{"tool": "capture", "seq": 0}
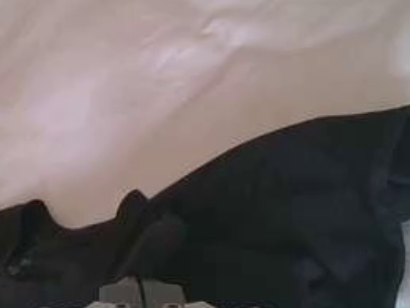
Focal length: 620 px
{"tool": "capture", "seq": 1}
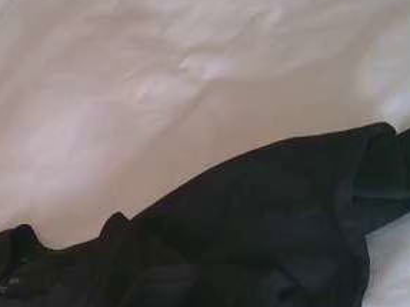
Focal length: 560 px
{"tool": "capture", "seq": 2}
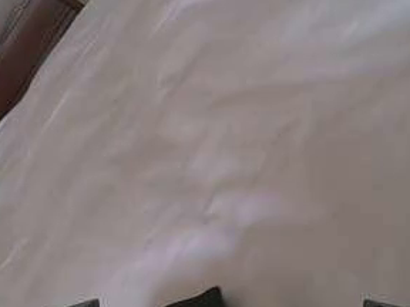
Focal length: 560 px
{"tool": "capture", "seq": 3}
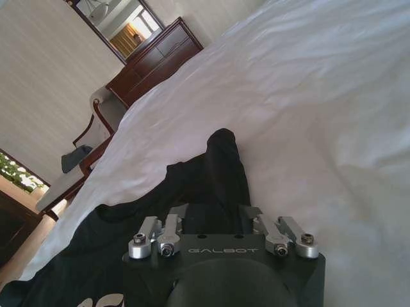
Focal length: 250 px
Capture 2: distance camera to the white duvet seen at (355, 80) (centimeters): 33.8
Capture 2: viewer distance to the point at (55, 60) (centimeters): 120.7
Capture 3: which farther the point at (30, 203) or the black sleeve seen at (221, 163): point at (30, 203)
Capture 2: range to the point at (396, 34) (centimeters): 32.9
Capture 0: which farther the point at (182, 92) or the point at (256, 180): point at (182, 92)
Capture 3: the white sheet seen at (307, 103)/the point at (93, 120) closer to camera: white sheet seen at (307, 103)
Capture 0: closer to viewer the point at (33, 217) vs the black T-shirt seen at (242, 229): black T-shirt seen at (242, 229)
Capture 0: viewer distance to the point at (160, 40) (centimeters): 56.4
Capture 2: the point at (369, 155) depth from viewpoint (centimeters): 29.2
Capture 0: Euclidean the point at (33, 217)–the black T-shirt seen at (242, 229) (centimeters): 22.2
